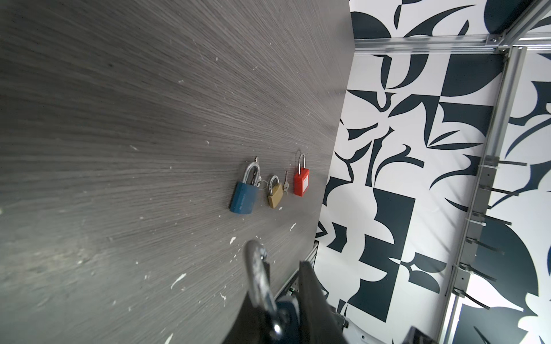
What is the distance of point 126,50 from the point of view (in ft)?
0.377

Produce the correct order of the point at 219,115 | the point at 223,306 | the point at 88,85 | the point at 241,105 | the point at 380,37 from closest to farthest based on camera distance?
the point at 88,85 < the point at 219,115 < the point at 241,105 < the point at 223,306 < the point at 380,37

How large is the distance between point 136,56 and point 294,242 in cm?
48.4

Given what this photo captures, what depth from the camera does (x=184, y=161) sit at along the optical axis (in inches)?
6.50

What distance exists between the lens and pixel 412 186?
66.0 centimetres

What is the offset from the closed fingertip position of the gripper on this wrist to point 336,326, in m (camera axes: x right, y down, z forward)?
(0.017, -0.005, -0.036)

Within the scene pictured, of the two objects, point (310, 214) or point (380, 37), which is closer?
point (310, 214)

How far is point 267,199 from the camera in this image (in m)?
0.318

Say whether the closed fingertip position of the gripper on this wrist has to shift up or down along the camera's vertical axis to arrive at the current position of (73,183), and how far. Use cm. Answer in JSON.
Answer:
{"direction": "up", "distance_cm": 4.1}

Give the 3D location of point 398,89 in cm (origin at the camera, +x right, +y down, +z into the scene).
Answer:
(41.3, -25.0, 68.7)

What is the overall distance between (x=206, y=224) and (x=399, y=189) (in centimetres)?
68.1

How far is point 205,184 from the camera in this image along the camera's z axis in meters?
0.192

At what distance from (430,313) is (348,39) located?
859 millimetres

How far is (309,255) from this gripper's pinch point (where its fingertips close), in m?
0.666

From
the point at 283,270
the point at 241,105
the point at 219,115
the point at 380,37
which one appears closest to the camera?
the point at 219,115

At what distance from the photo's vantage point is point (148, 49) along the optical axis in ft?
0.411

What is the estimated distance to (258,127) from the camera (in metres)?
0.253

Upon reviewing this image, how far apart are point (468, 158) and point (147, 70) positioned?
0.821m

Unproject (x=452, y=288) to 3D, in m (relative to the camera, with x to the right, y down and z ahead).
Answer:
(0.517, 0.354, 0.585)

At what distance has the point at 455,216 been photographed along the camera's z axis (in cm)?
60.9

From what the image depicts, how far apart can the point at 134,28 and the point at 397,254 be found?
83.1 cm

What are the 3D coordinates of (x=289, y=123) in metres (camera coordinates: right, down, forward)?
(0.012, -0.066, 0.335)

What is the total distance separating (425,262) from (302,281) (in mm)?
776

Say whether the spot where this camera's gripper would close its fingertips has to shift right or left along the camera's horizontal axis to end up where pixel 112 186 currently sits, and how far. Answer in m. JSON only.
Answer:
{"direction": "left", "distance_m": 0.107}

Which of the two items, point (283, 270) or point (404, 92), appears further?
point (404, 92)

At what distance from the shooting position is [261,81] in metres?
0.240
